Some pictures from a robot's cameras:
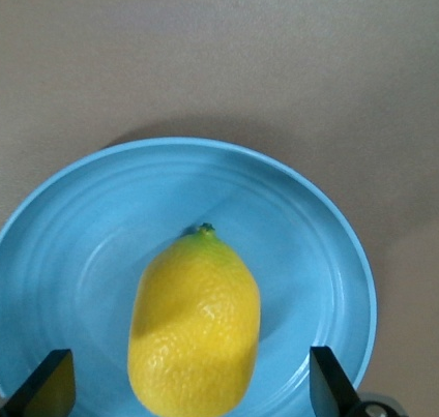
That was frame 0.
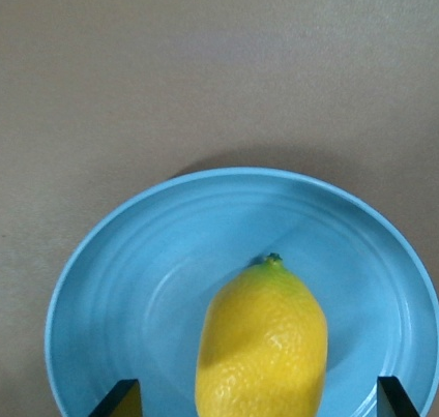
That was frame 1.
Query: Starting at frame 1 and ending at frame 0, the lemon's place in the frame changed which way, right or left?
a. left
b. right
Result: a. left
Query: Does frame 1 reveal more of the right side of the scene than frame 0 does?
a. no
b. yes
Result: a. no
